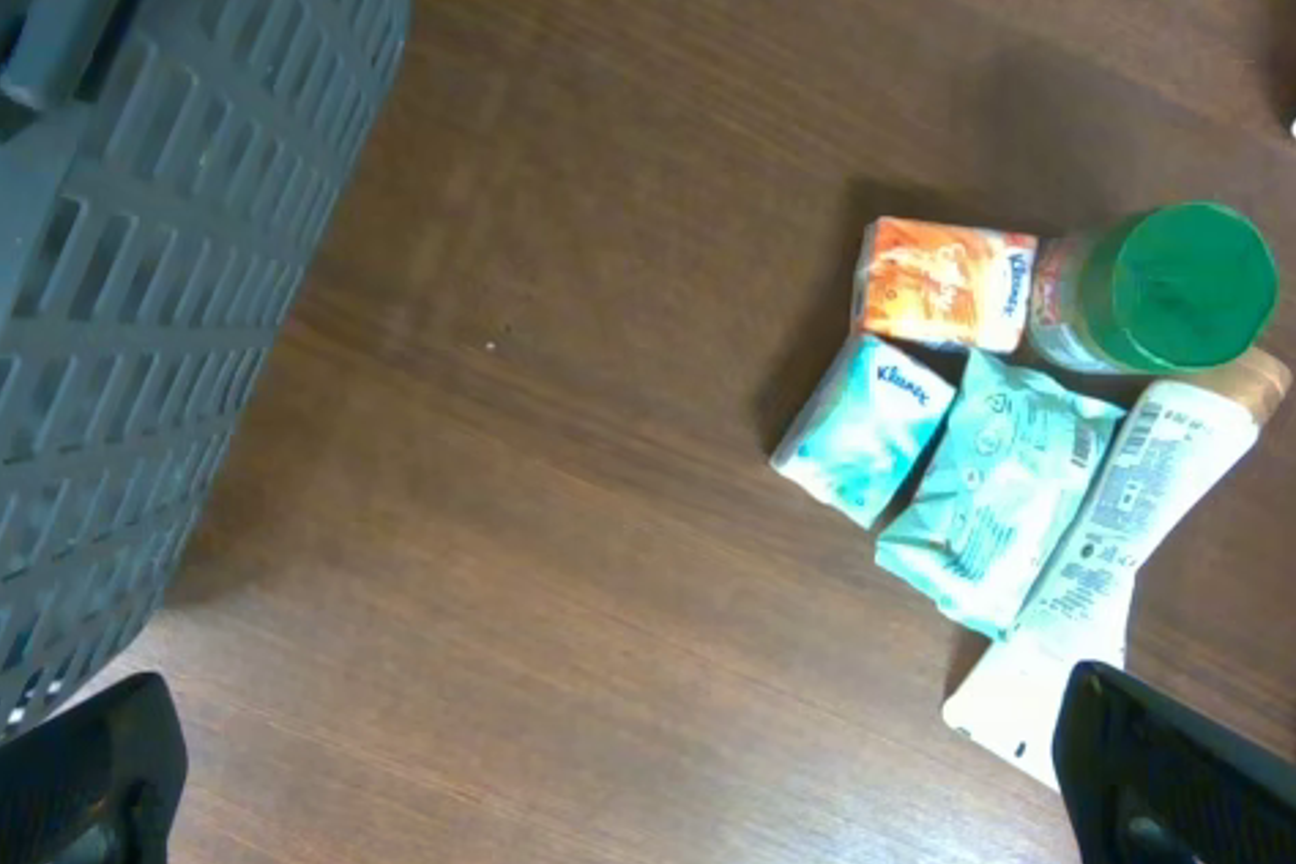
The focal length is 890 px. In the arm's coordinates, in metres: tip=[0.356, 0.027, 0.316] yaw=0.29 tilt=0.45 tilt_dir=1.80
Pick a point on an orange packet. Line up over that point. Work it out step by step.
Orange packet: at (941, 280)
Spot straight below the gripper: (603, 468)
Offset right in the picture ~ 0.150 m
Offset up in the picture ~ 0.088 m
Picture right, in the arm's axes = (cos(yaw), sin(yaw)) = (cos(0.29), sin(0.29)) = (0.958, 0.286)
Picture up, in the arm's axes = (-sin(yaw), cos(yaw)) = (-0.286, 0.958)
Move = offset right * picture right + offset up * picture up = 0.150 * (0.958, 0.286) + 0.088 * (-0.286, 0.958) = (0.119, 0.127) m
Target = tip + move = (0.356, 0.027) + (0.119, 0.127) = (0.475, 0.154) m
Distance to move = sqrt(0.119**2 + 0.127**2) = 0.174 m
Lined up already (within 0.02 m)? 0.174 >= 0.02, so no
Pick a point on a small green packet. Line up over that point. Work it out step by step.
Small green packet: at (1002, 488)
Spot straight below the gripper: (603, 468)
Offset right in the picture ~ 0.172 m
Offset up in the picture ~ -0.003 m
Picture right, in the arm's axes = (cos(yaw), sin(yaw)) = (cos(0.29), sin(0.29)) = (0.958, 0.286)
Picture up, in the arm's axes = (-sin(yaw), cos(yaw)) = (-0.286, 0.958)
Move = offset right * picture right + offset up * picture up = 0.172 * (0.958, 0.286) + (-0.003) * (-0.286, 0.958) = (0.166, 0.046) m
Target = tip + move = (0.356, 0.027) + (0.166, 0.046) = (0.522, 0.073) m
Distance to move = sqrt(0.166**2 + 0.046**2) = 0.172 m
Lined up already (within 0.02 m)? 0.172 >= 0.02, so no
